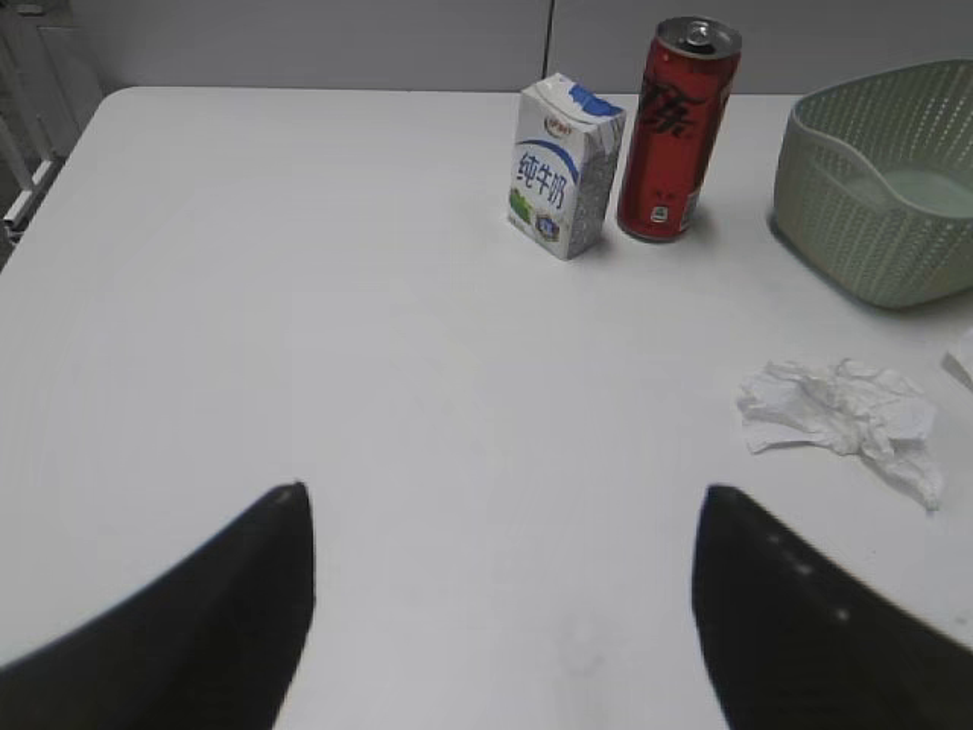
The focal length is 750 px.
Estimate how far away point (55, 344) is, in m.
0.44
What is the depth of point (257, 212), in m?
0.54
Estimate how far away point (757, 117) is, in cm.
67.2
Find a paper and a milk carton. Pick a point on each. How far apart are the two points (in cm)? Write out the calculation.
Paper: at (849, 406), depth ≈ 42.5 cm
Milk carton: at (569, 130), depth ≈ 44.9 cm
Offset across the image ≈ 22.5 cm
Depth offset = 44.9 − 42.5 = 2.4 cm
Total distance = √(offset across the image² + depth offset²) = √(22.5² + 2.4²) = 22.6 cm
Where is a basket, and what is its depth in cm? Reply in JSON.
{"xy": [873, 189], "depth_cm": 44.5}
